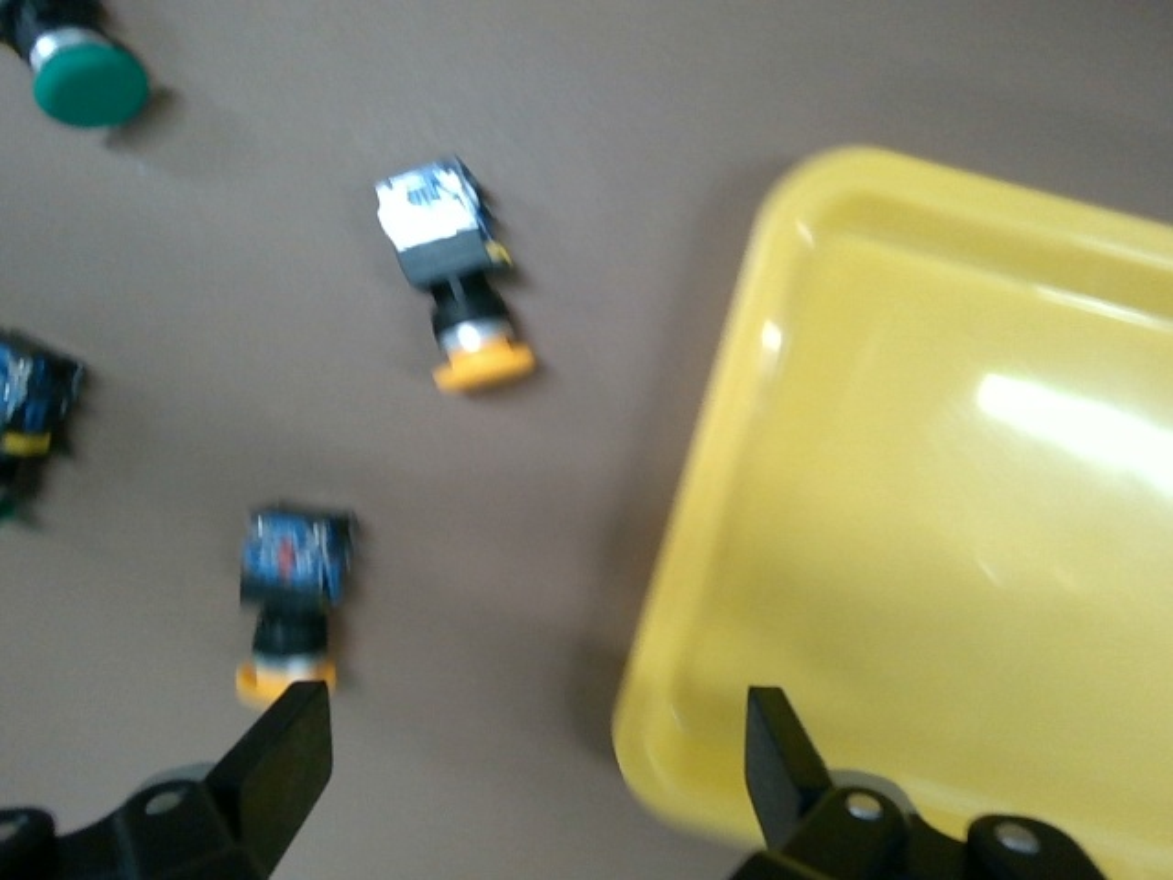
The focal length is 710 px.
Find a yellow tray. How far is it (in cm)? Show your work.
Position in the image: (919, 539)
Endpoints: (895, 781), (952, 171)
Apparent size = √((952 − 895)² + (781 − 171)²) = 613 px
Actual size ≈ 24.9 cm
Distance = focal length × actual size ÷ apparent size = 710 × 24.9 ÷ 613 = 28.8 cm
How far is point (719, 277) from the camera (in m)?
0.28
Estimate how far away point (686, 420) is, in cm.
29.1
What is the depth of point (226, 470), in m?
0.30
